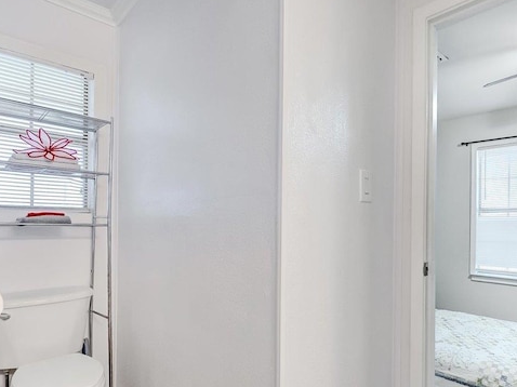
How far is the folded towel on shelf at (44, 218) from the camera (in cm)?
182.0
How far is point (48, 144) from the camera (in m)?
1.808
